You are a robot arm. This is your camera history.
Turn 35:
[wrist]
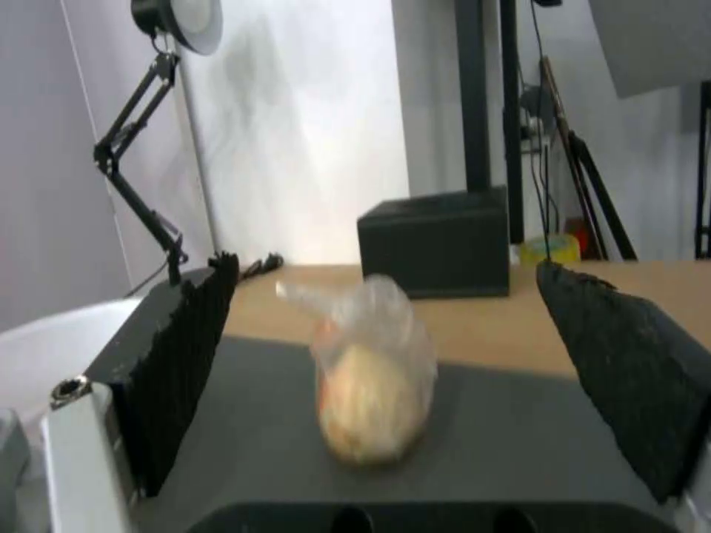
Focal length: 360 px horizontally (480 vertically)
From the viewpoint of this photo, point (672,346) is 7.5 cm away.
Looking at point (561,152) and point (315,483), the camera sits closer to point (315,483).
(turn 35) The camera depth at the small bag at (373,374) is 26.2 cm.
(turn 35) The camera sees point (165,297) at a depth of 9.2 cm.
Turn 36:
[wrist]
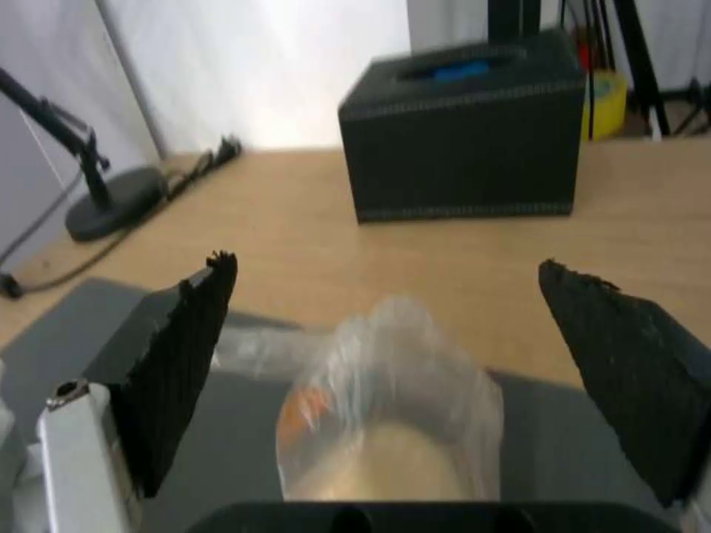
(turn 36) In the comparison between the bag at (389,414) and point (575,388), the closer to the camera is the bag at (389,414).
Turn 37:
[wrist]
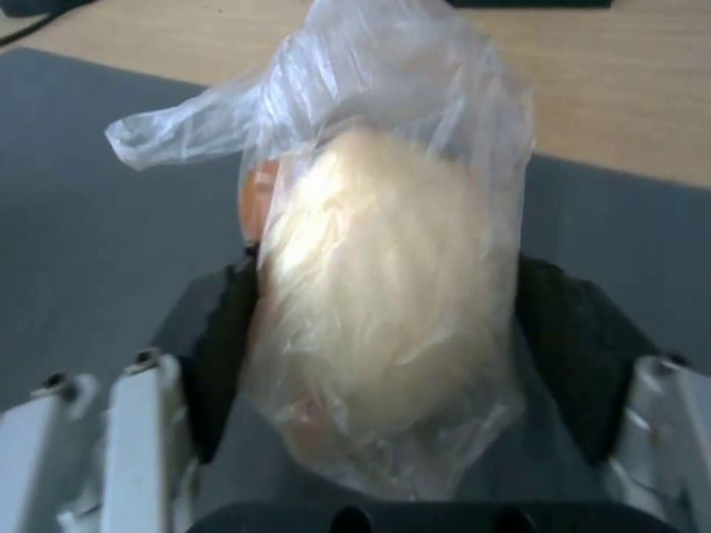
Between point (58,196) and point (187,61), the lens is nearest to point (58,196).
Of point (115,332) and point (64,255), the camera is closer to point (115,332).
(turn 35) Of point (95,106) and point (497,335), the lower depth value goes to point (497,335).
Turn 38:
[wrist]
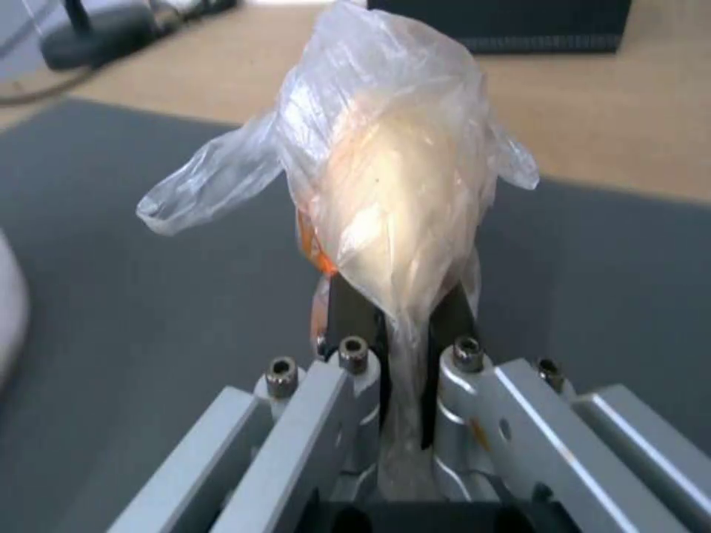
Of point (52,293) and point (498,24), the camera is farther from point (498,24).
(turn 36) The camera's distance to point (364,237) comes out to 35.4 cm.
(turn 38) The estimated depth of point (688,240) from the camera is 15.5 cm.
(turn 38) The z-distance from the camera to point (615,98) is 23.1 cm.
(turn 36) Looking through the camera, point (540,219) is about 31.2 cm away.
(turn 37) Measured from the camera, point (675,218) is 13.7 cm away.
